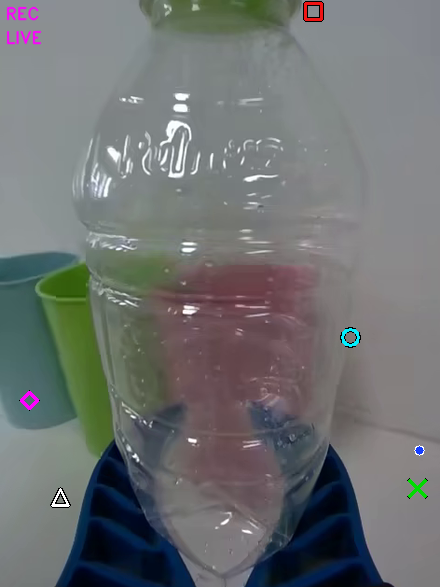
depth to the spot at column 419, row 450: 42.8 cm
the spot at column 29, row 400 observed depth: 50.6 cm
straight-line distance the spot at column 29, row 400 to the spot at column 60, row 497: 15.5 cm
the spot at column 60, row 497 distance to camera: 40.6 cm
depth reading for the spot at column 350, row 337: 44.8 cm
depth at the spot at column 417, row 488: 38.0 cm
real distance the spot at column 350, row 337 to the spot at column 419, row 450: 15.3 cm
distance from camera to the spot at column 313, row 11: 35.3 cm
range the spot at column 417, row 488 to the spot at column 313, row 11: 49.1 cm
